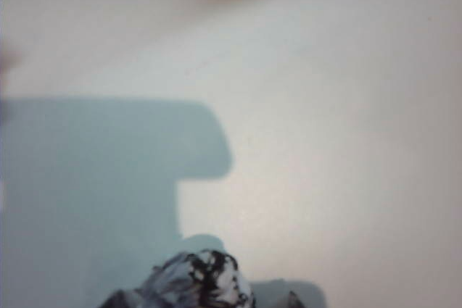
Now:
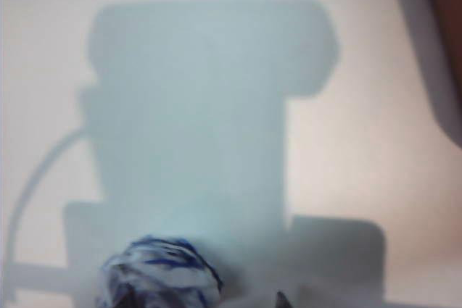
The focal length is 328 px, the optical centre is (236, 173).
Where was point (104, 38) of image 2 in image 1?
out of view
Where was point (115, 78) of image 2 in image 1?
out of view
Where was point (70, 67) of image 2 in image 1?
out of view
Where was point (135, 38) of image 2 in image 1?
out of view
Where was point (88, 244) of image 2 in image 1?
out of view
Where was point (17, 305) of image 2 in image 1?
out of view
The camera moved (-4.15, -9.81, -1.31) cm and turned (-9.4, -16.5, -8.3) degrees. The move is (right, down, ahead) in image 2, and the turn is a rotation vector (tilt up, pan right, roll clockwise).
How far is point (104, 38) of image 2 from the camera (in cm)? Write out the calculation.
Same point in image 1: out of view, so can't triangulate
Estimated depth: about 12.0 cm
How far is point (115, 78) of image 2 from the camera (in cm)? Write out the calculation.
Same point in image 1: out of view, so can't triangulate
Estimated depth: about 12.2 cm
